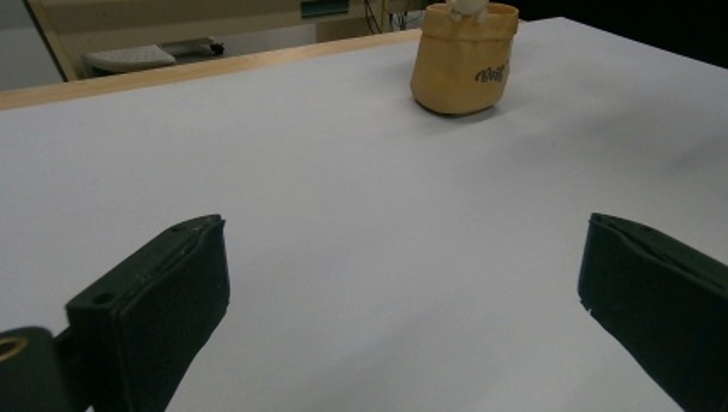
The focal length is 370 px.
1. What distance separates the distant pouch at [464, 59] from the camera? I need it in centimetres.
28.9
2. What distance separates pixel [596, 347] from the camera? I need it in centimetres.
16.9
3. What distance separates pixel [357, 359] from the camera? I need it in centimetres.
15.9
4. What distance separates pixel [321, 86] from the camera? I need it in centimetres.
36.1
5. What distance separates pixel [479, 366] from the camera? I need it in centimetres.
15.9
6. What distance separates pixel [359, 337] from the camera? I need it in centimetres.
16.7
